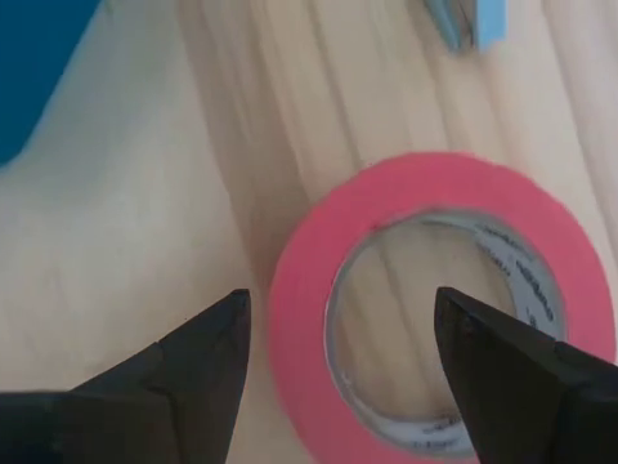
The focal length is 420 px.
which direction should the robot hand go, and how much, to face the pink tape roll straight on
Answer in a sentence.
To aim the arm at the pink tape roll, jog it 2.6 centimetres right and 2.3 centimetres up.
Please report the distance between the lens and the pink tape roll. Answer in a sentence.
From the lens, the pink tape roll is about 13.5 centimetres away.
